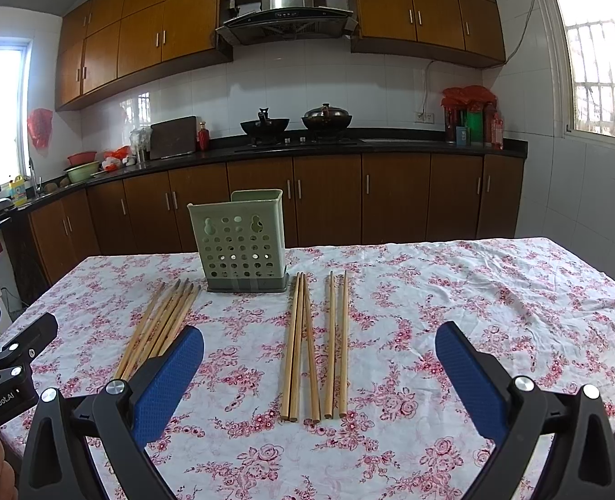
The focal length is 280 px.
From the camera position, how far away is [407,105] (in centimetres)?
179.4

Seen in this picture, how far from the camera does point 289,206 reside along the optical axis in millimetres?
1552

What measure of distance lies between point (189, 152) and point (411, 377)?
2.079 m

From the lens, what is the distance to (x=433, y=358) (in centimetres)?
26.4

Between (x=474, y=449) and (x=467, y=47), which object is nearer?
(x=474, y=449)

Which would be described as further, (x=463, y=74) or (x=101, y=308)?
(x=463, y=74)

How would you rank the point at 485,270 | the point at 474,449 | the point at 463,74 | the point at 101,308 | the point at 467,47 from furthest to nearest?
the point at 463,74, the point at 467,47, the point at 485,270, the point at 101,308, the point at 474,449

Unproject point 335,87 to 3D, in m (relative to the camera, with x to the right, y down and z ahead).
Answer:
(0.190, -1.172, 1.765)

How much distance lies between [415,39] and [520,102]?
2.746 ft

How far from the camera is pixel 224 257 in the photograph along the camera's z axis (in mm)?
394

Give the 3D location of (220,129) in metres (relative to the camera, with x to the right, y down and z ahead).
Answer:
(-0.662, -0.900, 1.890)

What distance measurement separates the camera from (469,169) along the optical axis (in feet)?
4.695

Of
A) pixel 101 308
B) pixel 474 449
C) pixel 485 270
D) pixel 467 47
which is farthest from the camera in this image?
pixel 467 47

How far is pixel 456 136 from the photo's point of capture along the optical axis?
5.426 feet

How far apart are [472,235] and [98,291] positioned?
1901 millimetres

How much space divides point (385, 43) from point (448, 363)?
6.446 feet

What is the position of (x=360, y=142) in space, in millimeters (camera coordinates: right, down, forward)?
(310, -641, 1559)

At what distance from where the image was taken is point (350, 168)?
4.805ft

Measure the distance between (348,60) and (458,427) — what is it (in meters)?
2.150

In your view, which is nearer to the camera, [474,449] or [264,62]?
[474,449]

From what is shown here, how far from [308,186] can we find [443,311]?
4.133 feet

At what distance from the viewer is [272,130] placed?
1558mm

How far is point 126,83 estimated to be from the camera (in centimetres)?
152.3
